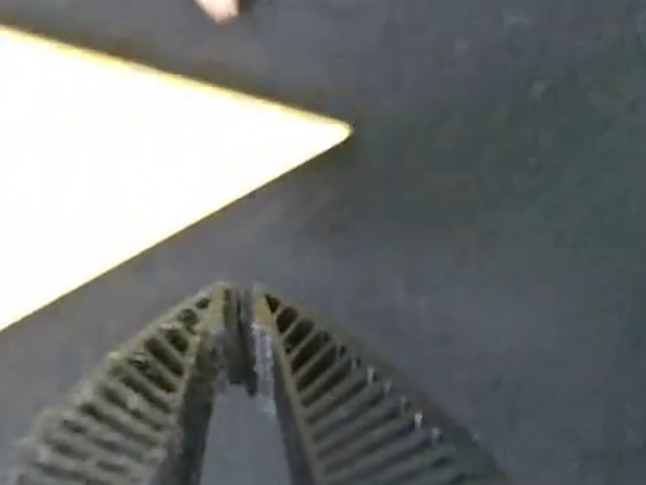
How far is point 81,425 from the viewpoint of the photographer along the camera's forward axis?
93mm

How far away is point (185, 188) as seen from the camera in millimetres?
136

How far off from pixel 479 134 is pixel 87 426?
0.289 feet

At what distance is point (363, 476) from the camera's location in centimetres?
8.7

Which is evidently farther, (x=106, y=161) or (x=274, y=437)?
(x=274, y=437)

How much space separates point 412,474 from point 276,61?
0.077 meters

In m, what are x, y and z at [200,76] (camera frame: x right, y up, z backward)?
(-0.023, 0.031, -0.129)

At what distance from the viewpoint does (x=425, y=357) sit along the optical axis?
15.5cm

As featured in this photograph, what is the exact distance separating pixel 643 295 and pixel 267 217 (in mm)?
82

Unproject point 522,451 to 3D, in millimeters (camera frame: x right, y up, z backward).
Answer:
(46, -48, -167)

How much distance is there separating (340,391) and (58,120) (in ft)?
0.241

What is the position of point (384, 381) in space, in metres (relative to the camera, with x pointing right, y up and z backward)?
(0.009, -0.020, -0.102)

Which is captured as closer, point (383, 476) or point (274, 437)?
point (383, 476)

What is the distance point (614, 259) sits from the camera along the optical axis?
15.0 centimetres

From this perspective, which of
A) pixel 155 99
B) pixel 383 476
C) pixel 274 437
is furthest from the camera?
pixel 274 437

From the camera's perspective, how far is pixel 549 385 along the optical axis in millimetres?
160

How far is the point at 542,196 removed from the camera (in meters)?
0.143

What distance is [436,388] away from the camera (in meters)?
0.158

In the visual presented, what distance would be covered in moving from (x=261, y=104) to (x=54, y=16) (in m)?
0.040

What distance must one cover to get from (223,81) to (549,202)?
6.9 cm

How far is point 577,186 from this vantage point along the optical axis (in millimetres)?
143

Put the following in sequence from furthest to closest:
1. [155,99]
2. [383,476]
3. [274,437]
[274,437], [155,99], [383,476]

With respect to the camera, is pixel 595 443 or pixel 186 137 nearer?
pixel 186 137
